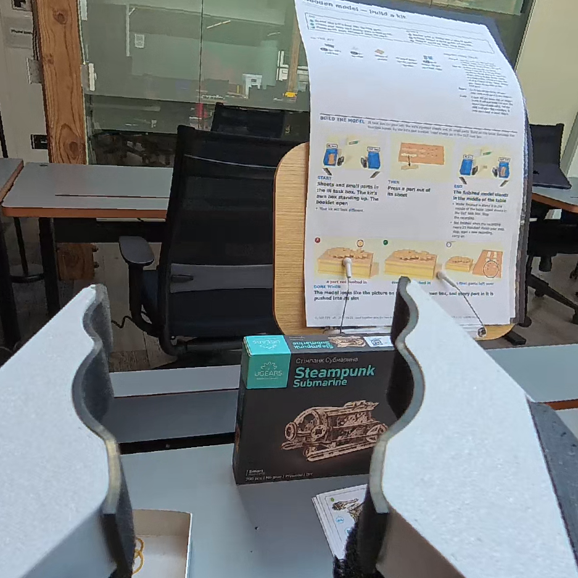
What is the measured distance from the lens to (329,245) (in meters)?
0.595

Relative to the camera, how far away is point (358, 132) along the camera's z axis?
0.596 meters

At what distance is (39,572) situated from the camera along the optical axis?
0.059 metres

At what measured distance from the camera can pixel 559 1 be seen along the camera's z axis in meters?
4.741

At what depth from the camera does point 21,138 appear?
4039 millimetres

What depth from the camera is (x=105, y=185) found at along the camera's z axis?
1.948 metres

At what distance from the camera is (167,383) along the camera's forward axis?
69.4cm

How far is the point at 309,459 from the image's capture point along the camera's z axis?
54.2 centimetres

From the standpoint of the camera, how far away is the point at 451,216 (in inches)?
25.19
